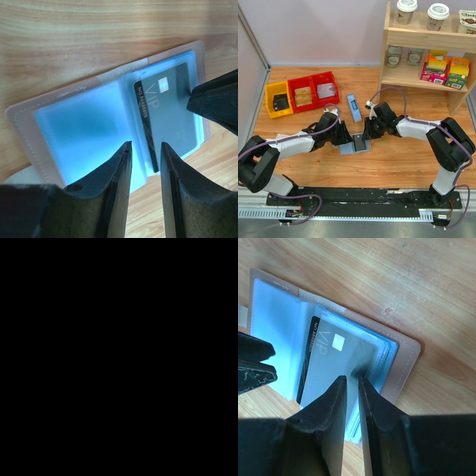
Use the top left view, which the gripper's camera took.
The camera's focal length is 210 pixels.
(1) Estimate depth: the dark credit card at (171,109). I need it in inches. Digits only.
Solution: 7.0
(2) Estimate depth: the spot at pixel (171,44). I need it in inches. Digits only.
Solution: 6.8
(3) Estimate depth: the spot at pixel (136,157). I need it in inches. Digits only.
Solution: 7.3
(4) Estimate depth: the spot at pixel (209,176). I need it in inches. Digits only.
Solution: 9.9
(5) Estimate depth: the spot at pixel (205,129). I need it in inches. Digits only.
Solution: 8.7
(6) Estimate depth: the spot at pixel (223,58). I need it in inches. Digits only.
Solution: 8.0
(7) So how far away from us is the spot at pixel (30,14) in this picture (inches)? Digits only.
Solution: 5.0
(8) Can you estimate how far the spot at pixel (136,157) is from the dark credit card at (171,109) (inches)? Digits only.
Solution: 2.0
